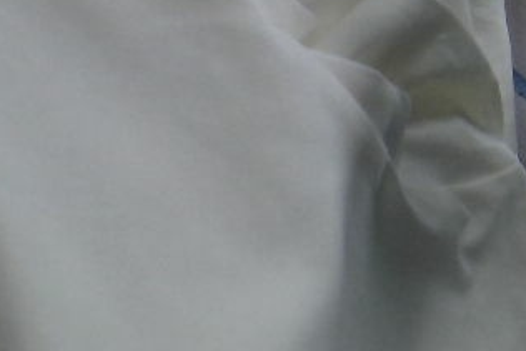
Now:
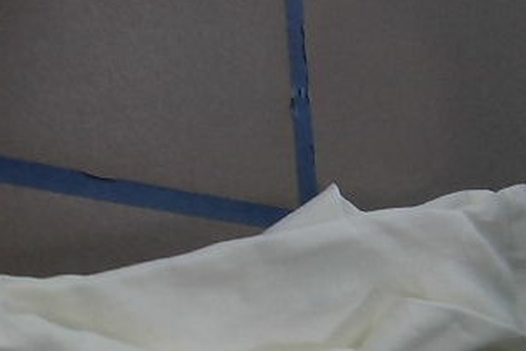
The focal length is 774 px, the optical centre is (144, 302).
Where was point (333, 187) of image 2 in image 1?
out of view
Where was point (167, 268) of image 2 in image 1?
out of view
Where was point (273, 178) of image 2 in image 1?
out of view
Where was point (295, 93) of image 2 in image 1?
out of view
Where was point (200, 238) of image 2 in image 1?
out of view
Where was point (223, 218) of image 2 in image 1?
out of view
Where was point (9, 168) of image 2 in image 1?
out of view
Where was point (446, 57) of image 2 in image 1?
out of view
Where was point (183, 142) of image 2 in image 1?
out of view
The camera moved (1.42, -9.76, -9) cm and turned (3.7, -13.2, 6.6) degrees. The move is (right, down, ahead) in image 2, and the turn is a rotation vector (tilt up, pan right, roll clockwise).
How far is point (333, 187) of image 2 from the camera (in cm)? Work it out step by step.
In image 1: out of view, so can't triangulate
Depth ≈ 32.8 cm
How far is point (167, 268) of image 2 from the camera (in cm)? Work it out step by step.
In image 1: out of view, so can't triangulate
Depth ≈ 27.6 cm
